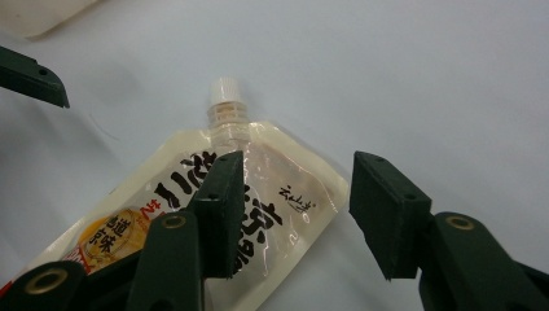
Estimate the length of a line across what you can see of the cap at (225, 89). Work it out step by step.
True size: about 1.8 cm
Edge pixels: (211, 92), (239, 88)
Size in the image = sqrt((239 - 211)^2 + (92 - 88)^2) = 28 px
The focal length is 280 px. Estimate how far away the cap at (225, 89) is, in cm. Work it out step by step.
Depth = focal length * true size / size in the image = 280 * 1.8 / 28 = 18.0 cm
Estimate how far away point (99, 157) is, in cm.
16.4
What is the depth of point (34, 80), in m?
0.134
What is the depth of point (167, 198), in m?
0.134
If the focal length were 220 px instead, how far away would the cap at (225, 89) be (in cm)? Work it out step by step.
Depth = focal length * true size / size in the image = 220 * 1.8 / 28 = 14.1 cm
